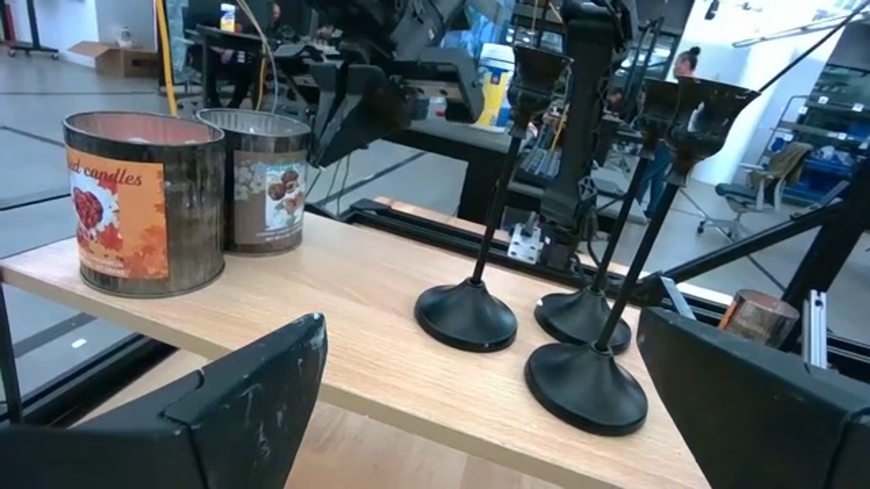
- TCP correction for the orange label at (118, 203): left by 6.7 inches / up by 0.1 inches
- the orange label at (118, 203) forward distance from tips along the tool axis: 4.6 inches
